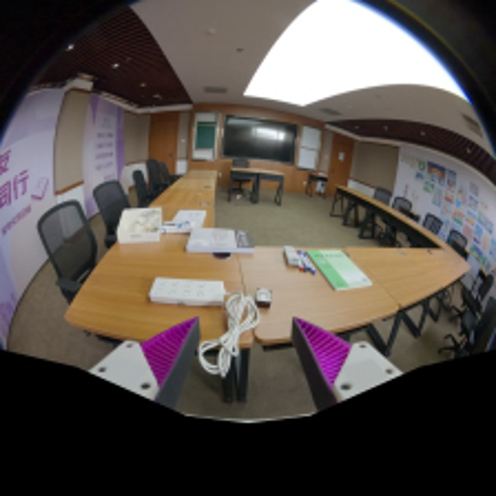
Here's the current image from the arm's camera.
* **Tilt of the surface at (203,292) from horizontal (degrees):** 2 degrees
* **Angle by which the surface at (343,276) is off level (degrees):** 2 degrees
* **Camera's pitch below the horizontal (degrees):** 28 degrees
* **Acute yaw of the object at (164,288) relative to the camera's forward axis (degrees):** 81 degrees
